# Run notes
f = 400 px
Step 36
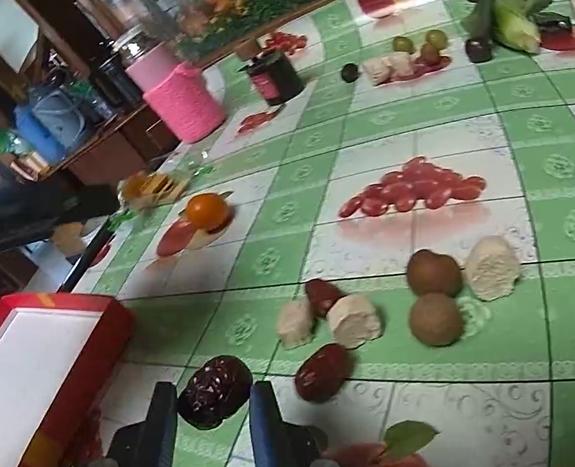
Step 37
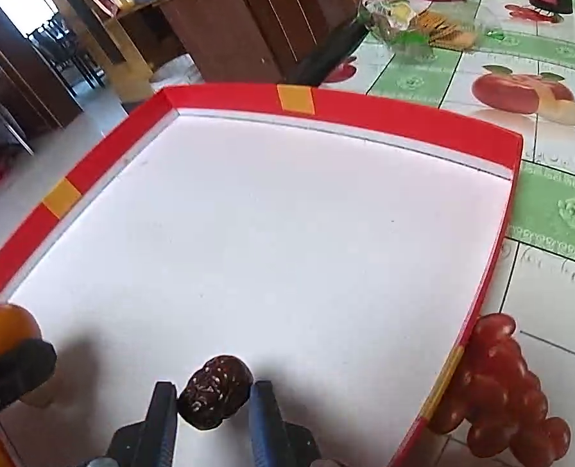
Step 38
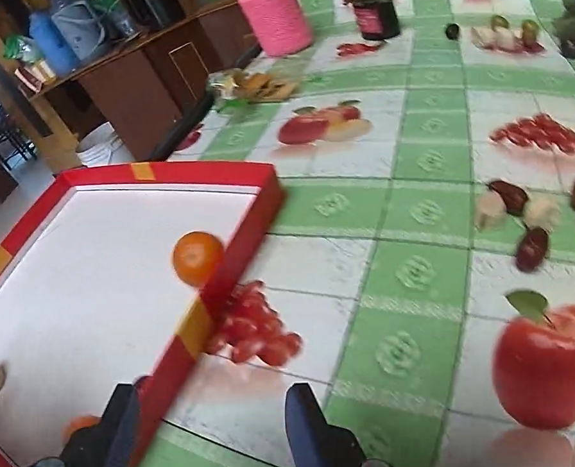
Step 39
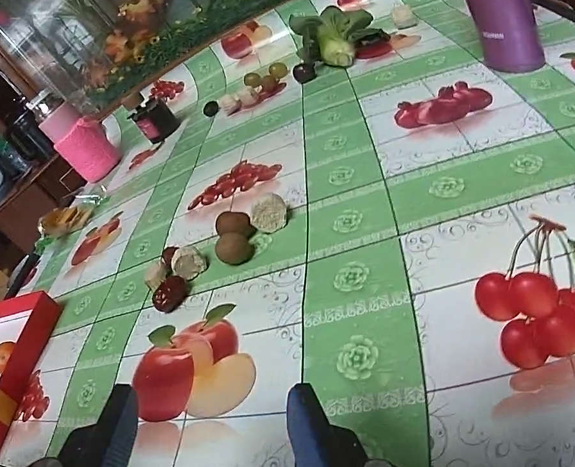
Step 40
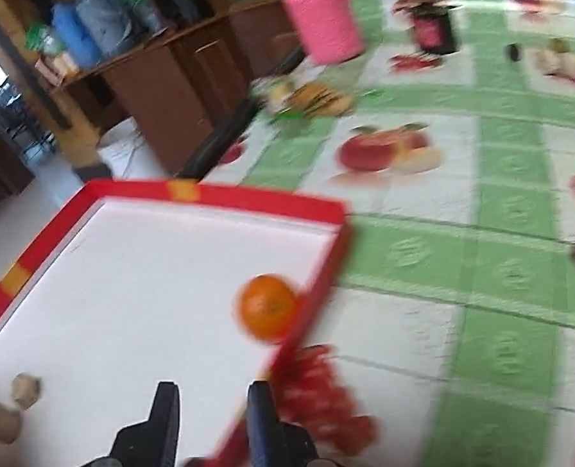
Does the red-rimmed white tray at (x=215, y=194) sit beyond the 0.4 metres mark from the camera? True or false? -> false
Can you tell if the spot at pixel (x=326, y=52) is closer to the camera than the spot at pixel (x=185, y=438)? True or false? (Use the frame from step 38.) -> false
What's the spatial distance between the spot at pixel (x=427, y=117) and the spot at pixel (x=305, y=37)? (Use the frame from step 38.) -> approx. 0.28 metres
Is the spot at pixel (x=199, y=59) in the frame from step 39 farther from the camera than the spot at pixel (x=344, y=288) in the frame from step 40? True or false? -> true
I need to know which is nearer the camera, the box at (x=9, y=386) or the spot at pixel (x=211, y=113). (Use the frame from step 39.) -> the box at (x=9, y=386)
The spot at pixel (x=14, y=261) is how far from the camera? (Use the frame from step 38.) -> approx. 0.33 metres
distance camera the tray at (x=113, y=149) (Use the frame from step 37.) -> approx. 0.27 metres
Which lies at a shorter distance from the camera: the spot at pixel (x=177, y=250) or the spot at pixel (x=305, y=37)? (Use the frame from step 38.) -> the spot at pixel (x=177, y=250)
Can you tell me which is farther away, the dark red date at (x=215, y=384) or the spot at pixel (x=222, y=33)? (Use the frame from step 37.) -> the spot at pixel (x=222, y=33)
